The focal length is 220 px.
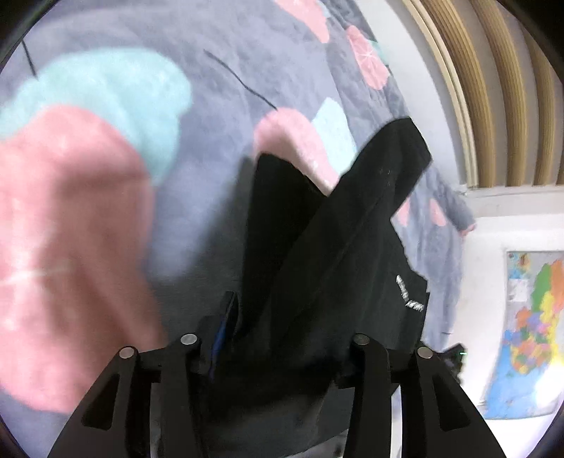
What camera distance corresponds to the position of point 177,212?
0.473 ft

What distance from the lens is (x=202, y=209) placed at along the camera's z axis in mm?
158

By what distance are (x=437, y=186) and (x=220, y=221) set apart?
3.249 ft

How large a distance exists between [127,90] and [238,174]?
123 millimetres

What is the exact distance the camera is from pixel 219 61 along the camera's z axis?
0.505ft

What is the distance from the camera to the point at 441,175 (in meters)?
0.836

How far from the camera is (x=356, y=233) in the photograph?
10.7 cm

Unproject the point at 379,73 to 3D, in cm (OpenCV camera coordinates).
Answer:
(30.4, -49.9, 45.3)

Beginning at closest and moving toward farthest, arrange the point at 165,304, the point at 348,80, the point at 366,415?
the point at 366,415 < the point at 165,304 < the point at 348,80

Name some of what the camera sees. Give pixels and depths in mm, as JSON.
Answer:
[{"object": "grey bedspread", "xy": [212, 88], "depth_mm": 153}, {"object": "gray bed cover", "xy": [197, 197], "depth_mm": 156}, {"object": "black garment", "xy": [317, 264], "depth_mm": 107}]

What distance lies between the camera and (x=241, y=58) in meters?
0.171

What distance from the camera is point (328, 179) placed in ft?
0.906

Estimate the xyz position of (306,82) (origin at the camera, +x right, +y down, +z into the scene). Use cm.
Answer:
(3.9, -21.9, 24.4)

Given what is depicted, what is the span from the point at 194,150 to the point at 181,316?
12.6cm

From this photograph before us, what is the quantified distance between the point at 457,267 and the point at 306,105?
2.907ft

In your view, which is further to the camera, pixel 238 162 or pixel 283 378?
pixel 238 162

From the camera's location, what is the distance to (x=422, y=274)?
2.154 feet

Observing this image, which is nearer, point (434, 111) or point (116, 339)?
point (116, 339)
